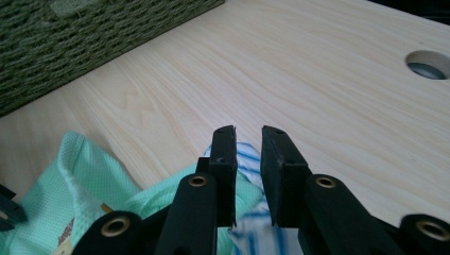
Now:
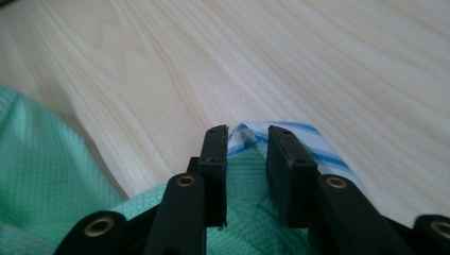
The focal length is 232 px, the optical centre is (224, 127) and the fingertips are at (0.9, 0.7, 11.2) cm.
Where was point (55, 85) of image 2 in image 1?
[97, 132]
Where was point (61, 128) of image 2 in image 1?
[105, 156]
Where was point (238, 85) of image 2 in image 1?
[210, 127]
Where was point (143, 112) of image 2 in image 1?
[154, 145]
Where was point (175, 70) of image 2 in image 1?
[173, 120]
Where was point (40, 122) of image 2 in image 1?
[95, 152]
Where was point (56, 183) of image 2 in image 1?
[104, 186]
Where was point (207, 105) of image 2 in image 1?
[192, 139]
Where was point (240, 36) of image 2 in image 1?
[212, 99]
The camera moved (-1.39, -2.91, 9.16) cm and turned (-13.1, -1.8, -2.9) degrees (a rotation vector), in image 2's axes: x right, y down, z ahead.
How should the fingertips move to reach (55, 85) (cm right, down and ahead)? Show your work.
Same point in image 1: (97, 132)
Lens distortion: small
Corrected for the turn = (97, 132) rotated by (13.1, 1.8, 2.9) degrees = (105, 72)
Parallax in x = 105 − 55 = 50 px
Pixels from centre = 105 − 224 = -119 px
Depth = (focal length × move right − pixels from centre × move ahead) ÷ parallax = (232 × (-1.39) − (-119) × 9.16) ÷ 50 = (-322.48 − (-1090.04)) ÷ 50 = 767.56 ÷ 50 = 15.4 cm
Right of the camera ≈ -11.4 cm
Down from the camera ≈ -2.8 cm
Offset = (right, down, depth) − fingertips = (-11.4, -2.8, 15.4) − (0.9, 0.7, 11.2) = (-12.3, -3.5, 4.2) cm
Would closing now pinch that exact spot? no
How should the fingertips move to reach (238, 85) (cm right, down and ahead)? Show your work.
Same point in image 1: (210, 127)
Lens distortion: small
Corrected for the turn = (210, 127) rotated by (13.1, 1.8, 2.9) degrees = (218, 73)
Parallax in x = 218 − 238 = -20 px
Pixels from centre = 218 − 224 = -6 px
Depth = (focal length × move right − pixels from centre × move ahead) ÷ parallax = (232 × (-1.39) − (-6) × 9.16) ÷ (-20) = (-322.48 − (-54.96)) ÷ (-20) = -267.52 ÷ (-20) = 13.4 cm
Right of the camera = (x − centre x) × depth ÷ focal length = (238 − 224) × 13.4 ÷ 232 = 0.8 cm
Down from the camera = (y − centre y) × depth ÷ focal length = (85 − 127) × 13.4 ÷ 232 = -2.4 cm
Offset = (right, down, depth) − fingertips = (0.8, -2.4, 13.4) − (0.9, 0.7, 11.2) = (-0.1, -3.1, 2.2) cm
Would closing now pinch that exact spot? no
